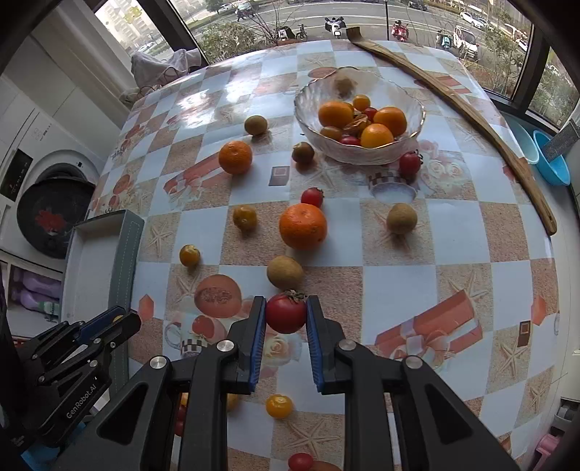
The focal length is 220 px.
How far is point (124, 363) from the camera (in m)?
0.192
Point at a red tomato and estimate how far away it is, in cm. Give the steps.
Position in the image: (285, 313)
Edge pixels: (286, 290), (286, 334)
Size in the image = 334 − 290 = 44 px
Physical size ≈ 2.3 cm
Distance = focal length × physical size / size in the image = 220 × 2.3 / 44 = 11.5 cm
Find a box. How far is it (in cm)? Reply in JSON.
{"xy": [109, 253], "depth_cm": 26.0}
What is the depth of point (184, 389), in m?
0.063
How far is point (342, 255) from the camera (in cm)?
18.1
